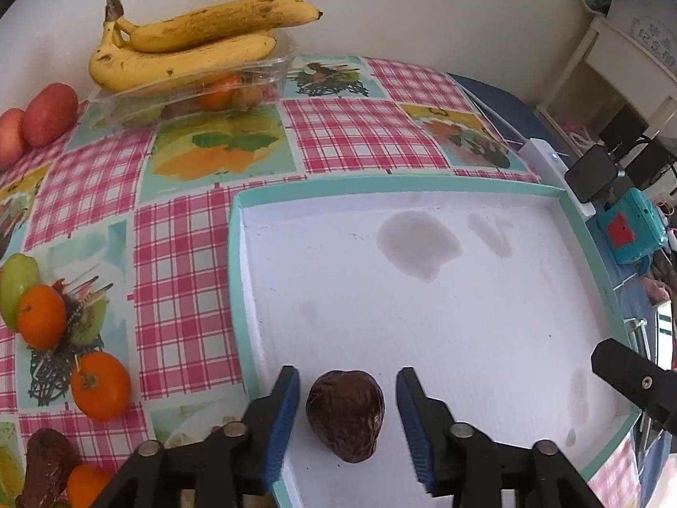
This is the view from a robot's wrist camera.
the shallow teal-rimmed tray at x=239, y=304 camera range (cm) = 12.5
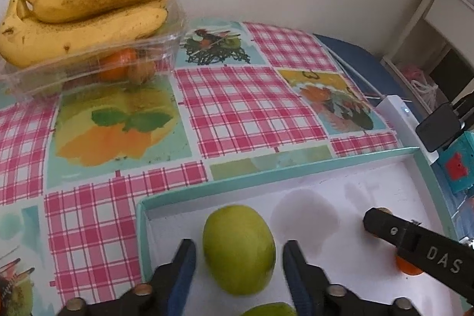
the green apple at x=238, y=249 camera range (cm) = 10.7
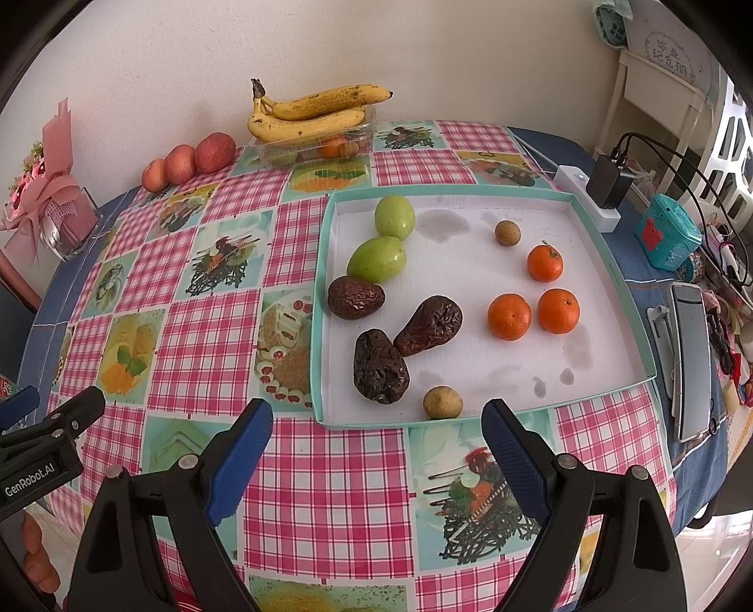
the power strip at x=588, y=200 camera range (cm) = 27.5
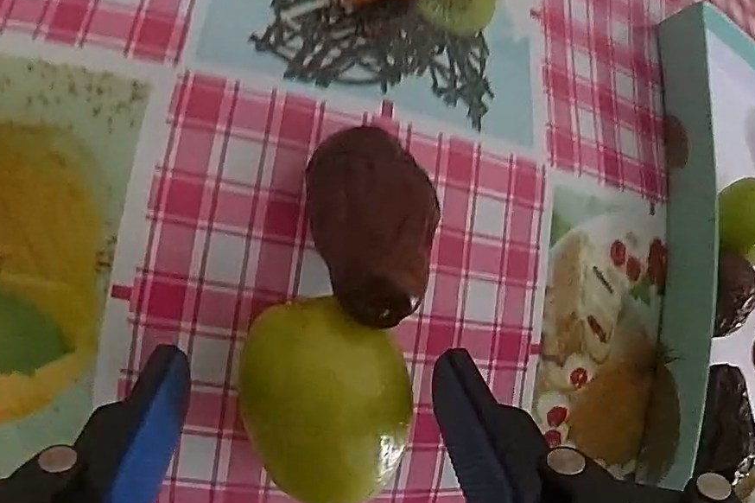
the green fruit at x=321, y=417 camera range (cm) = 10.1
